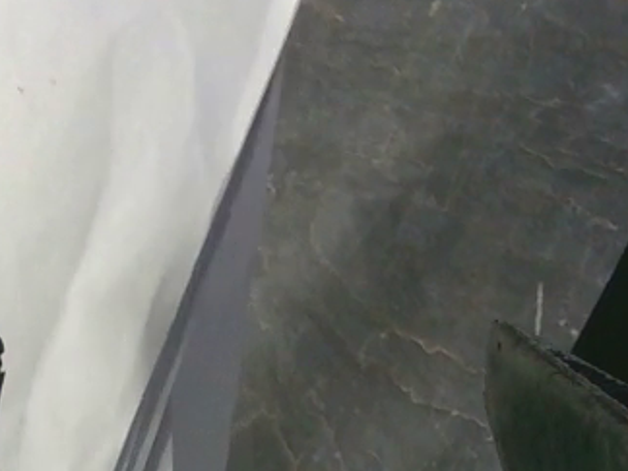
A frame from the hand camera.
| the spot at pixel (x=431, y=6) camera range | 475 mm |
| range the spot at pixel (x=295, y=229) to the spot at pixel (x=429, y=148) | 105 mm |
| estimated depth of the spot at pixel (x=171, y=62) | 148 mm |
| the spot at pixel (x=295, y=229) distance from lens | 495 mm |
